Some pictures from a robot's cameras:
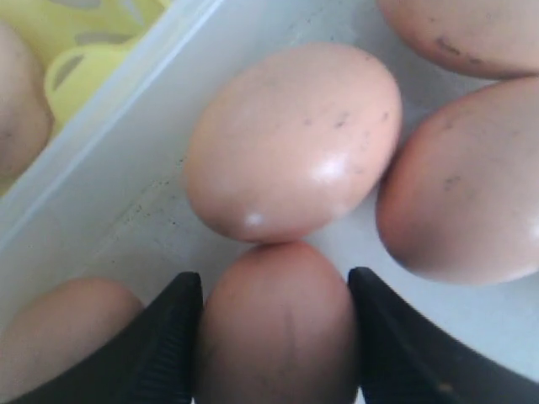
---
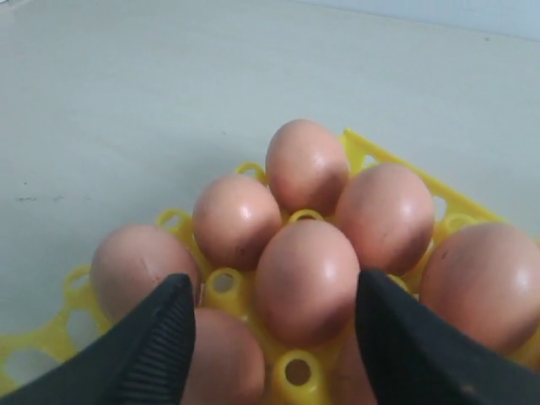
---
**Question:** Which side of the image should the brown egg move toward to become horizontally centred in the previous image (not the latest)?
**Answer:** Left.

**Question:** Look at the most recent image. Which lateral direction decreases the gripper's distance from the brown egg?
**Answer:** Right.

